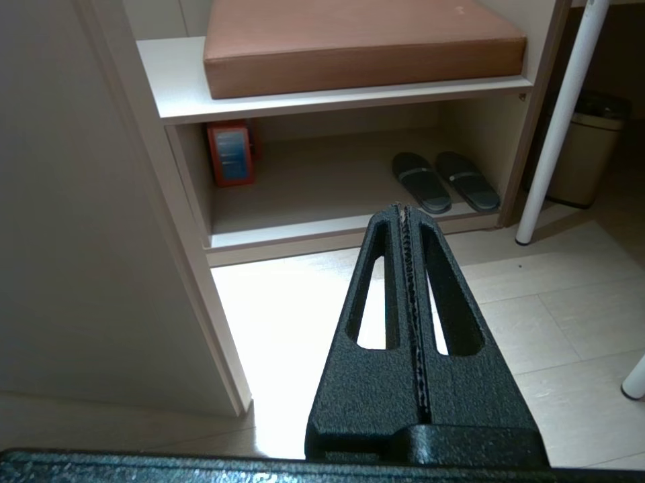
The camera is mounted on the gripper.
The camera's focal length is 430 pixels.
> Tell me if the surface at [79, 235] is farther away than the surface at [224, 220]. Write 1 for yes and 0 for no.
0
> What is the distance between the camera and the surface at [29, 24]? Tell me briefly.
Along the camera's viewing axis, the surface at [29, 24] is 0.384 m out.
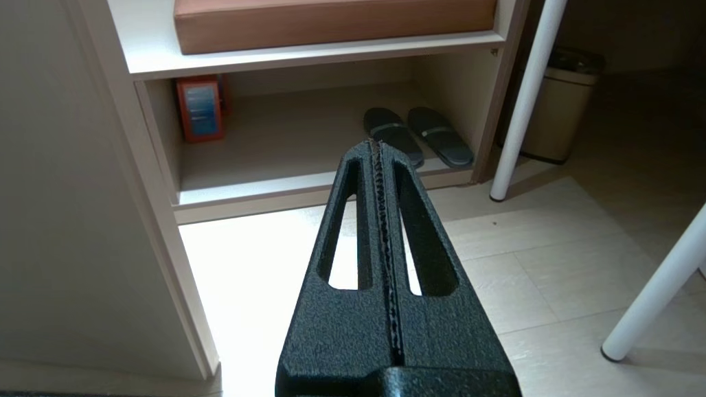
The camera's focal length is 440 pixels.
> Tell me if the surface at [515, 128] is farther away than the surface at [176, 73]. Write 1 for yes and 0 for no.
1
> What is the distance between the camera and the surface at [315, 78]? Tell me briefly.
Along the camera's viewing axis, the surface at [315, 78] is 1.459 m out.
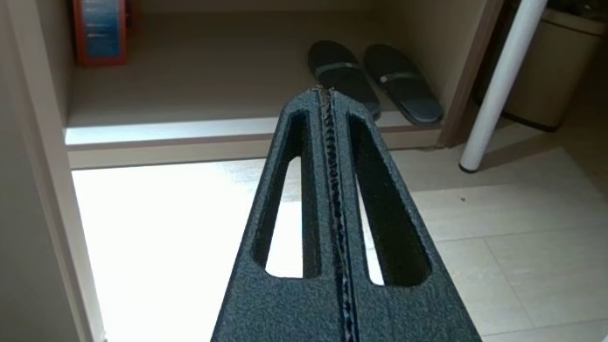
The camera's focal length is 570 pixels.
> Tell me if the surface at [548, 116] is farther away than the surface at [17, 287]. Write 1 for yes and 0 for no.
1
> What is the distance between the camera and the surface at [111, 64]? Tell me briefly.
Along the camera's viewing axis, the surface at [111, 64] is 1.241 m out.
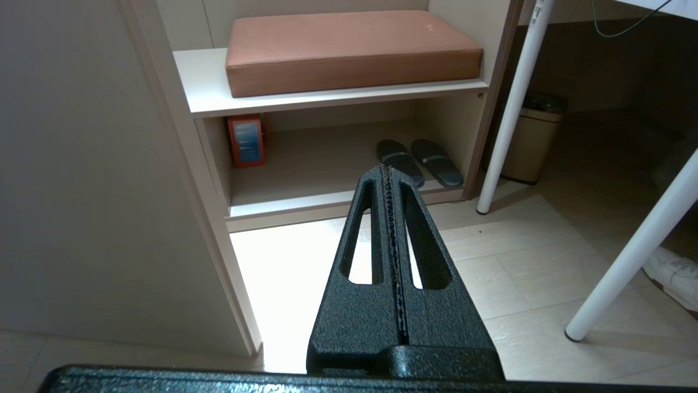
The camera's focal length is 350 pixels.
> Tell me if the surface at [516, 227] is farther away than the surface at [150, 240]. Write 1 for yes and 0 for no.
1
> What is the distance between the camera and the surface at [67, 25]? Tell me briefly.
Along the camera's viewing axis, the surface at [67, 25] is 0.364 m out.
